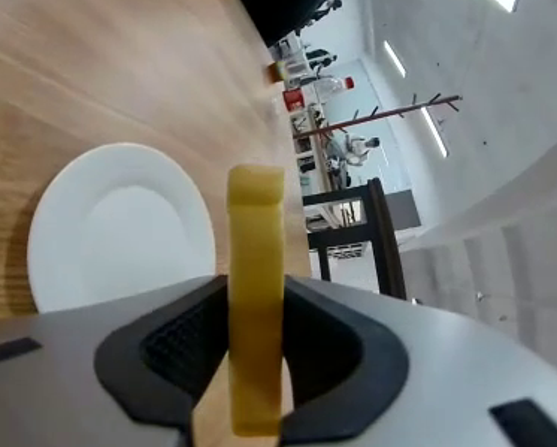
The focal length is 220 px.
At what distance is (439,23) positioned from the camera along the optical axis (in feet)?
9.88

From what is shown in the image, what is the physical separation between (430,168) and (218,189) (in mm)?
6371

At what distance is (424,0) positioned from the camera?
2.96 m

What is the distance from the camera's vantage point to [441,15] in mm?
2824

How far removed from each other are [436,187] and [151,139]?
20.964ft

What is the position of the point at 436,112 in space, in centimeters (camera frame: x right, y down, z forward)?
(427.6, -264.2, 492.9)

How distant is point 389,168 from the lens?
566.2 centimetres

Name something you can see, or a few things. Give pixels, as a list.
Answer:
- plate [121,242]
- bread [256,222]

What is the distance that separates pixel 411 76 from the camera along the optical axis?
5222 millimetres

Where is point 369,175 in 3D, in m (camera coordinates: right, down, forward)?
(2.464, -1.199, 5.850)

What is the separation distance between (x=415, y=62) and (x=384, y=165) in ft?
10.14

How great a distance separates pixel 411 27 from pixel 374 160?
12.215ft

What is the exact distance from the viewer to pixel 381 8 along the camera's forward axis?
4026 millimetres

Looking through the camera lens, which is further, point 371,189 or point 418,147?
point 418,147

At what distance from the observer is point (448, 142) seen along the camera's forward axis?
16.097ft

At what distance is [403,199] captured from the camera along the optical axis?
5568 mm

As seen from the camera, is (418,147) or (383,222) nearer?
(383,222)

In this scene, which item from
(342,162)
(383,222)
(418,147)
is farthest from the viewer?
(418,147)
